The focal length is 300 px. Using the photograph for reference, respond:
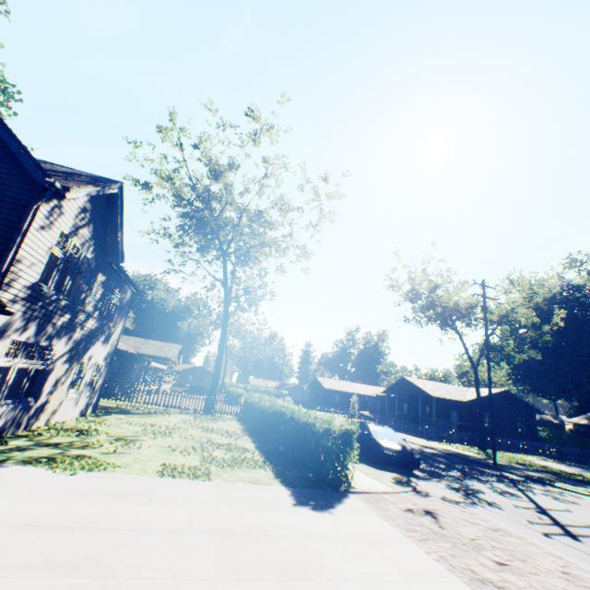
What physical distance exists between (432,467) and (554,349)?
43.4 meters

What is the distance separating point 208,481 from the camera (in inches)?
296

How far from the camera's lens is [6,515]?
4.58 meters

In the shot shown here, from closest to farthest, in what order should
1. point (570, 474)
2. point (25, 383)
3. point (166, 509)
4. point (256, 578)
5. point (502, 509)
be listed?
1. point (256, 578)
2. point (166, 509)
3. point (502, 509)
4. point (25, 383)
5. point (570, 474)

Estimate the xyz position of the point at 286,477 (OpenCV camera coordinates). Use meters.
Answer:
(-0.27, 5.54, 8.93)

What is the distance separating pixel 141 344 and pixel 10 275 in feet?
114

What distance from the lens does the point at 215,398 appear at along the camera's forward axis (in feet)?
76.3

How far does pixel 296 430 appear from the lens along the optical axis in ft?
40.6

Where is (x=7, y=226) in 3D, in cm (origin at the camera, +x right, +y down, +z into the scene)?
(-763, -183, 784)

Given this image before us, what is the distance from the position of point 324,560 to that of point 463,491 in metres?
8.39

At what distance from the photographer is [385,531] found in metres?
6.11

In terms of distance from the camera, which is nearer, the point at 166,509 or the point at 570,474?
the point at 166,509

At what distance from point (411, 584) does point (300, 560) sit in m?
1.65

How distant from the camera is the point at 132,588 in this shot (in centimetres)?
346

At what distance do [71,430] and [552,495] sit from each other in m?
19.1

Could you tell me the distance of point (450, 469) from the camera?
14516 mm

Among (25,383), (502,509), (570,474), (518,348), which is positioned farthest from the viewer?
(518,348)

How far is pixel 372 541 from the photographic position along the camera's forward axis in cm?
557

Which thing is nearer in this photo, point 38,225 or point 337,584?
point 337,584

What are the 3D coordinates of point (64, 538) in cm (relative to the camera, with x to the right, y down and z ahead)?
(-329, 349, 422)

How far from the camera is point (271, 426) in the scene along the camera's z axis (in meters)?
16.0

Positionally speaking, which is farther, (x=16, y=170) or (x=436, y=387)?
(x=436, y=387)

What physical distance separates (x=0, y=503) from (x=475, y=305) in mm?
33366
